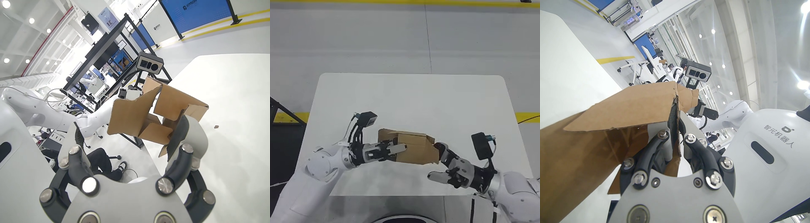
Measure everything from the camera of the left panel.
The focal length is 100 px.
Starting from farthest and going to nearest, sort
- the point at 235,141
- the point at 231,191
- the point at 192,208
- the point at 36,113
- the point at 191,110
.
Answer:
the point at 36,113 → the point at 235,141 → the point at 231,191 → the point at 191,110 → the point at 192,208

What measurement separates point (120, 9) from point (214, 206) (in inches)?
219.81

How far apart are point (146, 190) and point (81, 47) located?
5718 mm

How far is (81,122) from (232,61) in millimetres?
718

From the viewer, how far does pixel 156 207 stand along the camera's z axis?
47 millimetres

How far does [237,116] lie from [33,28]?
18.316 ft

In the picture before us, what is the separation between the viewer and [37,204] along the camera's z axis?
0.195 meters

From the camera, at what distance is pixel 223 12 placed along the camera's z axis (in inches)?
55.49

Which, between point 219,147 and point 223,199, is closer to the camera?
point 223,199

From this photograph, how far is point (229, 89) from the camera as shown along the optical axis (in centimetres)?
35.2

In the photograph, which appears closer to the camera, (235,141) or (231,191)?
(231,191)

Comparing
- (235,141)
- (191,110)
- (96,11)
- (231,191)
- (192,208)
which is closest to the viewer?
(192,208)

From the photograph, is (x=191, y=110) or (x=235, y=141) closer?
(x=191, y=110)

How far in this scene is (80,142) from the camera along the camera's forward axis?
98 millimetres

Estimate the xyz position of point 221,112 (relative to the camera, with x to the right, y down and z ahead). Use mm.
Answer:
(312, 1, 333)

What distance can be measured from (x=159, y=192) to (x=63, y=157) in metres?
0.074

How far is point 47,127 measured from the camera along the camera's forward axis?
412 millimetres

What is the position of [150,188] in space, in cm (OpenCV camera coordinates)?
(1.0, 4.1, 5.3)

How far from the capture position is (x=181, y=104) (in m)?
0.135

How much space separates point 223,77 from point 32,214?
71.2 centimetres

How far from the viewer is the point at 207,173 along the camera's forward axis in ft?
0.876

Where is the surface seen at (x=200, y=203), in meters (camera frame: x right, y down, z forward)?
(0.043, 0.056, 0.058)

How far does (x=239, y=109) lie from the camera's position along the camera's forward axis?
29.8 centimetres
